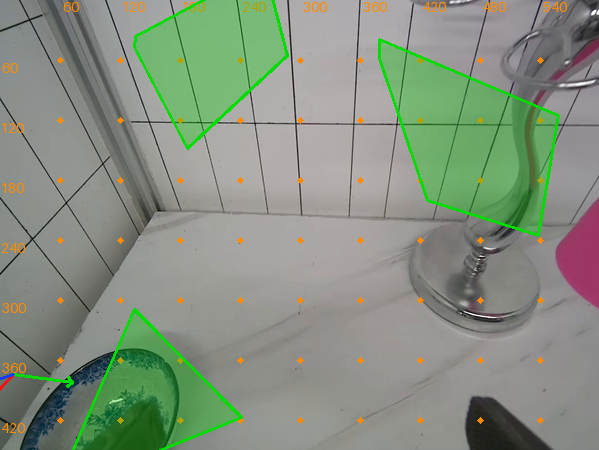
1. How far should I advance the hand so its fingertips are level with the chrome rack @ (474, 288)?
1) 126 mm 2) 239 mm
2)
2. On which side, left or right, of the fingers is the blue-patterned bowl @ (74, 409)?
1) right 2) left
2)
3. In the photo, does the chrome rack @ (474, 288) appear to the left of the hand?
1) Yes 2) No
2)
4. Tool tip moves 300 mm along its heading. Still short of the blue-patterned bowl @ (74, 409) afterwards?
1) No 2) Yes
1)
